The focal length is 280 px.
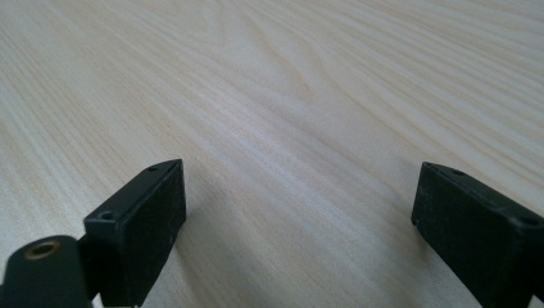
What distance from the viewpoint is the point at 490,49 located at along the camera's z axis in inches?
5.70

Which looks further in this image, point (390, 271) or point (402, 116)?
point (402, 116)

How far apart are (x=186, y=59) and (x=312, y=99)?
67 millimetres

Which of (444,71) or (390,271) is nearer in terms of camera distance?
(390,271)

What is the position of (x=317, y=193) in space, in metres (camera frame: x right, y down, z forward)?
(0.018, 0.015, 0.108)

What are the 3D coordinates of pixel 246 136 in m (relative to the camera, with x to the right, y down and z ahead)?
(-0.010, -0.007, 0.119)

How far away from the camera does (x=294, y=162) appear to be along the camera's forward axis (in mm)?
114

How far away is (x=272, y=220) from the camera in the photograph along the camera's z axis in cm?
10.3

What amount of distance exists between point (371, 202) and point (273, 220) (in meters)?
0.038

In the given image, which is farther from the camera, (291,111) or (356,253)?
(291,111)

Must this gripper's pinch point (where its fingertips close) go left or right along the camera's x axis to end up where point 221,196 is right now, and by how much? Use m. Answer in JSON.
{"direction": "left", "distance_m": 0.028}

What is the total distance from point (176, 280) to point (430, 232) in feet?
0.272

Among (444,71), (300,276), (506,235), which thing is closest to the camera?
(506,235)

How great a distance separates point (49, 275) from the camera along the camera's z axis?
1.89 inches

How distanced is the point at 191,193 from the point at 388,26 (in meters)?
0.136

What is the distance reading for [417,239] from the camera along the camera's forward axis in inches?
3.92

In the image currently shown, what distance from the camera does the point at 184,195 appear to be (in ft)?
0.306

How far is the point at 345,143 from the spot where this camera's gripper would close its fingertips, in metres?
0.026

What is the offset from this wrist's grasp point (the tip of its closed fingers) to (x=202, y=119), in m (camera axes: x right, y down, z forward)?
(-0.039, -0.021, 0.011)

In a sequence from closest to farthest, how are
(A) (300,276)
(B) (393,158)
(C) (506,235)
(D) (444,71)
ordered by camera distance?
1. (C) (506,235)
2. (A) (300,276)
3. (B) (393,158)
4. (D) (444,71)

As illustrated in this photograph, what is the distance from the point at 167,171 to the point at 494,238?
0.265ft

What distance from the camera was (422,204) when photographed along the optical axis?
0.084 metres

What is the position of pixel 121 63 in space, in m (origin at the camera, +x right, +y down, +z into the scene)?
(-0.075, -0.045, 0.139)

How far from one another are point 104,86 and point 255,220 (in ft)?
0.319

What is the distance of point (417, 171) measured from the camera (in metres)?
0.112

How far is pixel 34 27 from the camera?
0.151m

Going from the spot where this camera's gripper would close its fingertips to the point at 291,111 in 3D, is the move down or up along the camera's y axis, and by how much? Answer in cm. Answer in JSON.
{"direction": "up", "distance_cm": 2.6}
